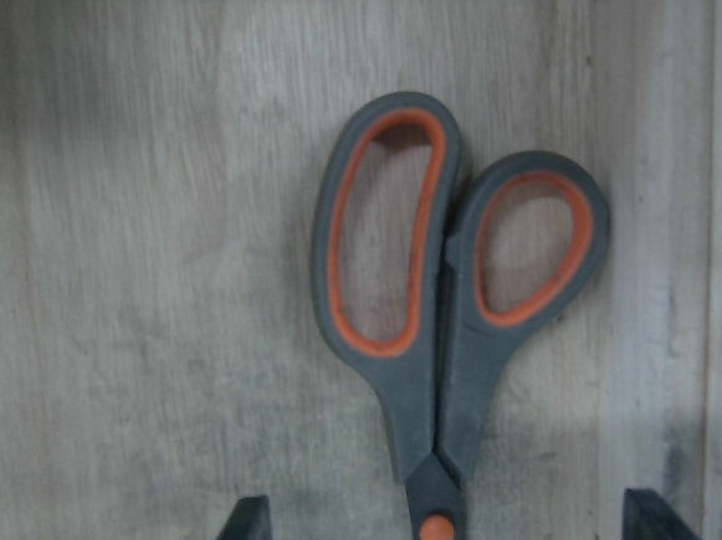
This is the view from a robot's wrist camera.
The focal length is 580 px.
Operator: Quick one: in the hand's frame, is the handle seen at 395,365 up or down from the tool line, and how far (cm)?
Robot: up by 4.1 cm
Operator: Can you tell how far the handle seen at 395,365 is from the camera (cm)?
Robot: ~15.4 cm
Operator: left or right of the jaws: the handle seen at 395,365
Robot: left
